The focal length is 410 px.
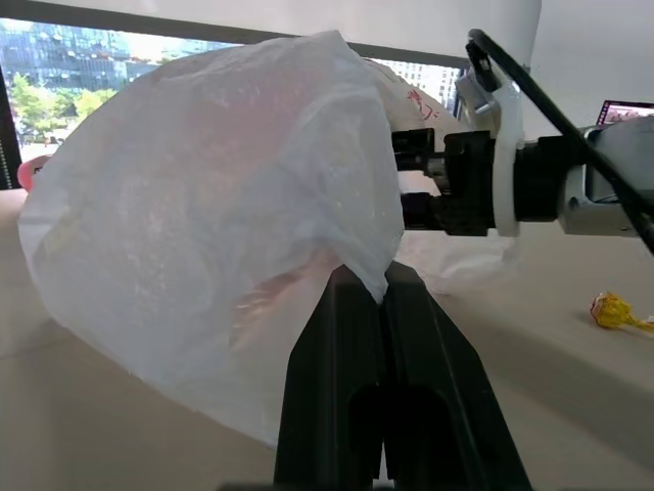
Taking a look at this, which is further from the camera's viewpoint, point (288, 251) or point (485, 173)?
point (485, 173)

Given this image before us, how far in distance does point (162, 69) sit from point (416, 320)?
163 mm

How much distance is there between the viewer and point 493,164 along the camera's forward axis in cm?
21.0

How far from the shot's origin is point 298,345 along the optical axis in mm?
69

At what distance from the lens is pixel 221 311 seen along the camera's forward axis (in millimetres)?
132

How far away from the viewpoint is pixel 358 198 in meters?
0.085

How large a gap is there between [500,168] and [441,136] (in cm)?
4.4

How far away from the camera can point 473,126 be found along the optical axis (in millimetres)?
225

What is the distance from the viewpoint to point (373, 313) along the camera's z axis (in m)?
0.071

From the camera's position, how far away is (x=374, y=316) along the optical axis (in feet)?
0.231

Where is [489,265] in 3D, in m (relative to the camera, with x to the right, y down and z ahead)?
(0.125, 0.014, 0.308)

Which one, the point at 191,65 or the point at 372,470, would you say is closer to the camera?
the point at 372,470

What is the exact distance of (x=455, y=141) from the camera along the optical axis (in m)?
0.213

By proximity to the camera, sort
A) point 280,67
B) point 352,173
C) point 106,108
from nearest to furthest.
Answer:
point 352,173, point 280,67, point 106,108

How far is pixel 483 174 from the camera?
21.4 centimetres

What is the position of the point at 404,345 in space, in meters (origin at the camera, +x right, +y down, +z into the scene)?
(0.012, 0.016, 0.064)

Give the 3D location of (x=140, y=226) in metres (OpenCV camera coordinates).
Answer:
(-0.076, -0.009, 0.164)

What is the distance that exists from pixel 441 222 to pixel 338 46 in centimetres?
13.5

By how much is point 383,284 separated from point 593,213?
17.6 cm

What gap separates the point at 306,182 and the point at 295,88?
0.049 metres

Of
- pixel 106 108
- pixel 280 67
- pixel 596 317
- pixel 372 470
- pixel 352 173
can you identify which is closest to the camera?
pixel 372 470

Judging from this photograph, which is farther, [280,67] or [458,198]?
[458,198]

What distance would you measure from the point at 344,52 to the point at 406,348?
0.321 feet
